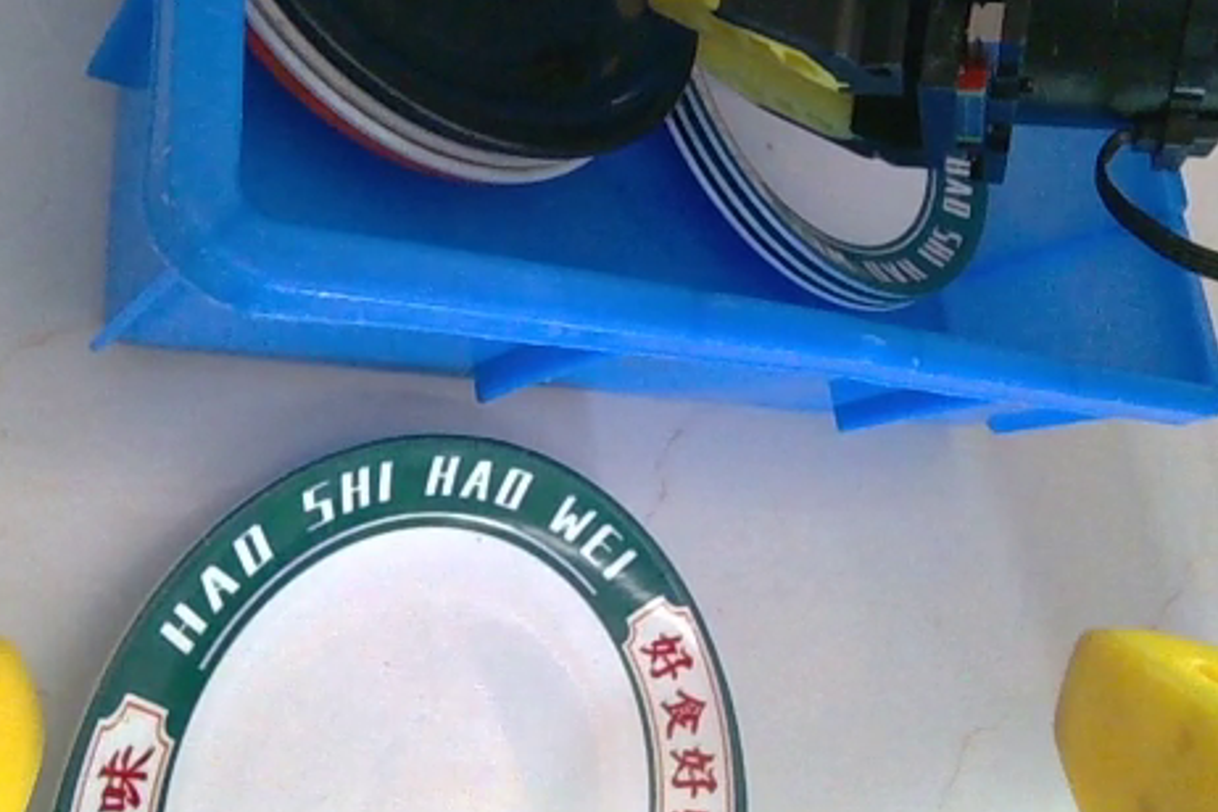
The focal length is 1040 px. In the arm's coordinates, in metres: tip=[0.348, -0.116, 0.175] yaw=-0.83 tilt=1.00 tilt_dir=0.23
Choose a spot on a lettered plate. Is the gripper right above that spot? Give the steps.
Lettered plate: pixel (417, 699)
Spot straight below the gripper: (111, 701)
Gap right in the picture ≈ 0.075 m
Gap up in the picture ≈ 0.001 m
Picture right, in the arm's axes = (cos(yaw), sin(yaw)) = (cos(-0.83), sin(-0.83)) = (0.675, -0.738)
Picture up, in the arm's axes = (-sin(yaw), cos(yaw)) = (0.738, 0.675)
Move = gap right × picture right + gap up × picture up = 0.075 × (0.675, -0.738) + 0.001 × (0.738, 0.675) = (0.051, -0.055) m
Target = tip + move = (0.348, -0.116) + (0.051, -0.055) = (0.399, -0.171) m
Length of the move = √(0.051² + (-0.055)²) = 0.075 m
Lined up (within 0.02 m)? 0.075 ≥ 0.02, so no
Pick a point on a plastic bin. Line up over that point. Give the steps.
Plastic bin: pixel (267, 238)
Spot straight below the gripper: (111, 701)
Gap right in the picture ≈ -0.007 m (as if seen from straight overhead; perspective puts the point's pixel right of the landing spot)
Gap up in the picture ≈ 0.065 m
Picture right, in the arm's axes = (cos(yaw), sin(yaw)) = (cos(-0.83), sin(-0.83)) = (0.675, -0.738)
Picture up, in the arm's axes = (-sin(yaw), cos(yaw)) = (0.738, 0.675)
Move = gap right × picture right + gap up × picture up = -0.007 × (0.675, -0.738) + 0.065 × (0.738, 0.675) = (0.043, 0.049) m
Target = tip + move = (0.348, -0.116) + (0.043, 0.049) = (0.391, -0.067) m
Length of the move = √(0.043² + 0.049²) = 0.065 m
Lined up before moving (within 0.02 m)? 0.065 ≥ 0.02, so no
